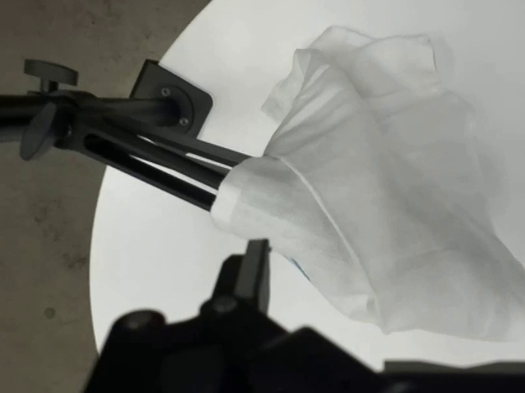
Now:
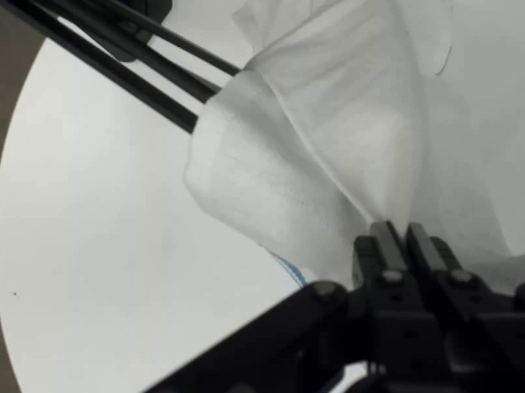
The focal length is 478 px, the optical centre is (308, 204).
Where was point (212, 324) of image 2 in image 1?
hidden
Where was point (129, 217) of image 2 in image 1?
[205, 283]
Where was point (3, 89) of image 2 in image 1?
[54, 172]
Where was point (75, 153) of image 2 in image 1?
[152, 236]
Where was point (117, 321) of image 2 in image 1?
hidden
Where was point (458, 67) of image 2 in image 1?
[464, 110]
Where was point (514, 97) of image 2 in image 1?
[517, 127]
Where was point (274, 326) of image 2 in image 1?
on the gripper
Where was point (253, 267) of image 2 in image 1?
[317, 307]
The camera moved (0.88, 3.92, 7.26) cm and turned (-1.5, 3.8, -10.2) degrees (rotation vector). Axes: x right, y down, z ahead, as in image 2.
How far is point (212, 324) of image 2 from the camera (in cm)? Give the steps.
Match in image 1: hidden, so can't triangulate
Estimated depth ≈ 50.6 cm
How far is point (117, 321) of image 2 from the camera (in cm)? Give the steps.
Match in image 1: hidden, so can't triangulate
Estimated depth ≈ 51.9 cm
